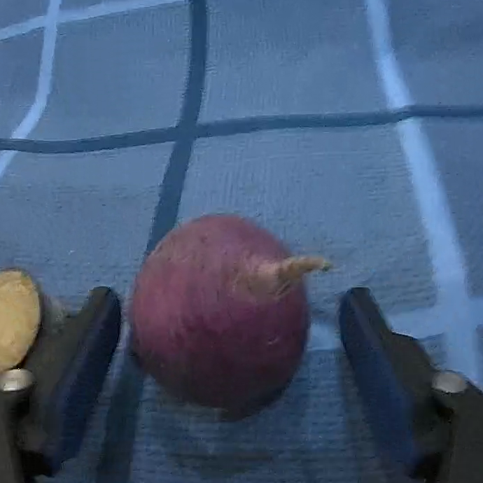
**Question:** When you look at this picture and think about how far things are from the camera, which would you say is nearer, the blue checked cloth at (407,94) or the purple radish at (216,306)?
**Answer:** the purple radish

**Question:** How wide does the purple radish at (216,306) measure (centimeters)?
**Answer:** 4.5 cm

